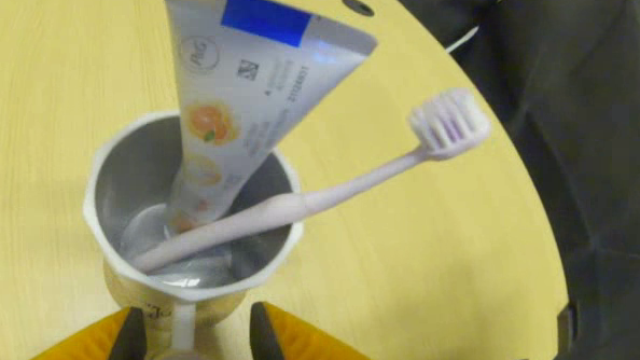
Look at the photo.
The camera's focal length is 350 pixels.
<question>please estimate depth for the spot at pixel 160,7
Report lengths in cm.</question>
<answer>~32 centimeters</answer>
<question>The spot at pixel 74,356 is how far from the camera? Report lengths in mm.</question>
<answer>~78 millimeters</answer>
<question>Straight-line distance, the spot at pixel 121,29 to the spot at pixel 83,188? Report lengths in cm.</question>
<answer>~21 centimeters</answer>
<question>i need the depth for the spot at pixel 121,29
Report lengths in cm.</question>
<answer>~28 centimeters</answer>
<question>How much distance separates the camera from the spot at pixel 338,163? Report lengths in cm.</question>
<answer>~31 centimeters</answer>
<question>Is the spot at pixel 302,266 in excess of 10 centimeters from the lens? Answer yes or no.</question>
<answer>Yes</answer>
